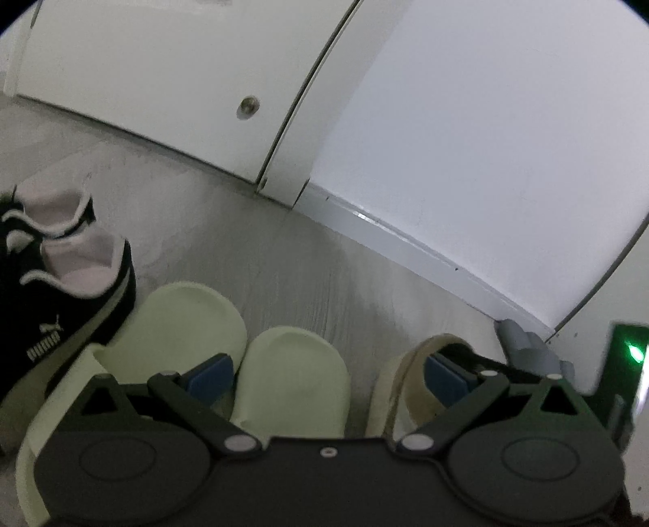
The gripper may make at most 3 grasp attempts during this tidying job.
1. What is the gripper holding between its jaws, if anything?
Nothing
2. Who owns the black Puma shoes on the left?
Can't tell from the photo
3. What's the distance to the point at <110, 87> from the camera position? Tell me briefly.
The point at <110, 87> is at a depth of 14.5 in.
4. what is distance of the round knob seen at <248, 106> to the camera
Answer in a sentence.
The depth of the round knob seen at <248, 106> is 16.1 in.
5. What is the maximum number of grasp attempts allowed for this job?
The gripper is allowed at most 3 grasp attempts.
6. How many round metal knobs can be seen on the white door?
Just one
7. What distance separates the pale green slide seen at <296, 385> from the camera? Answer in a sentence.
Seen from the camera, the pale green slide seen at <296, 385> lies at a depth of 9.2 in.
